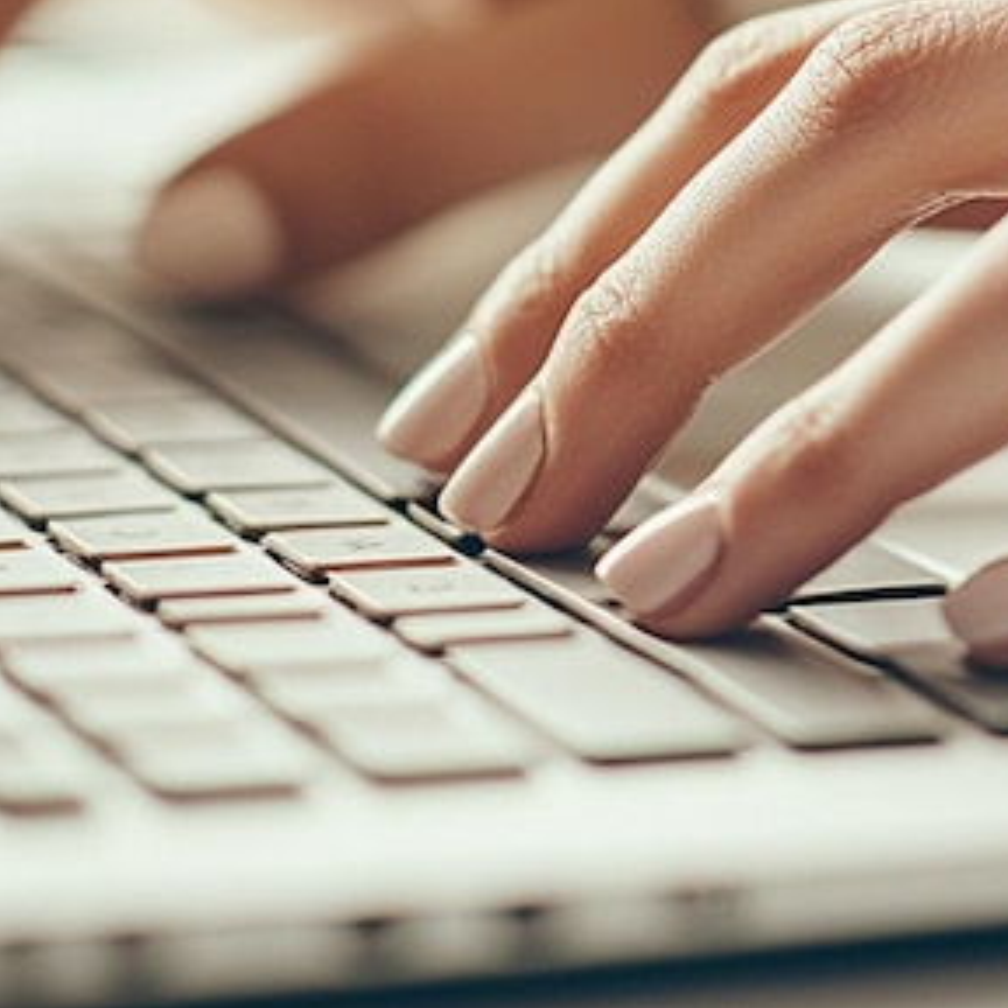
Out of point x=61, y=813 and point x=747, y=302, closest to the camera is point x=61, y=813.
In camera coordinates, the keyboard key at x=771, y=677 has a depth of 0.350 m.
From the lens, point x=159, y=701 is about 0.334 m away.
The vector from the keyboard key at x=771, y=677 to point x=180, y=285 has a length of 0.162 m.
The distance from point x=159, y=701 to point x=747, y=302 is 0.072 m.
